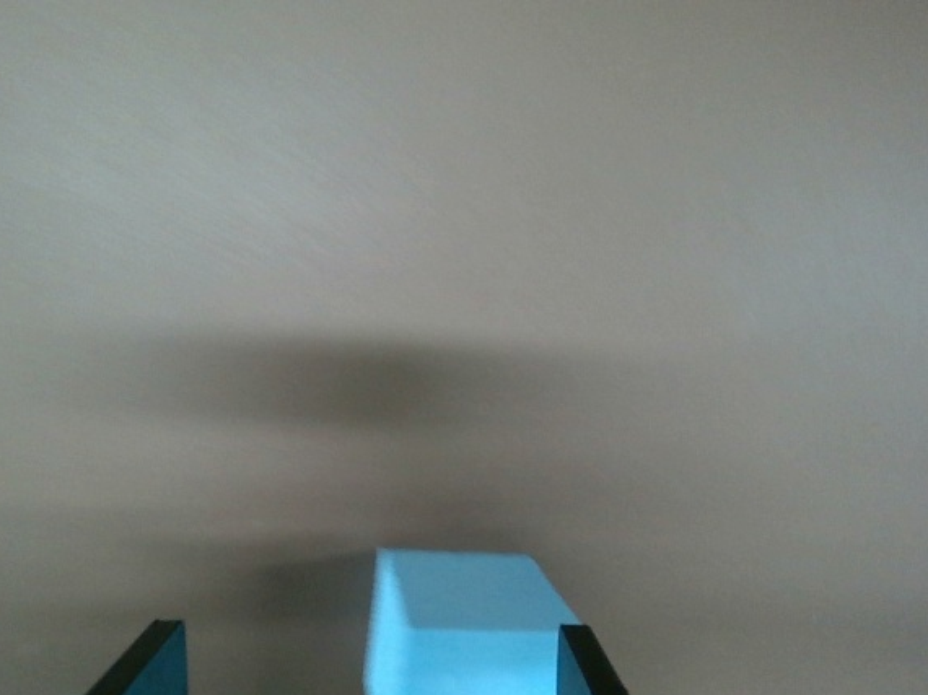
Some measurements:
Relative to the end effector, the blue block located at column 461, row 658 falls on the right.
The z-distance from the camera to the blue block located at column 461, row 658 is 17 cm.
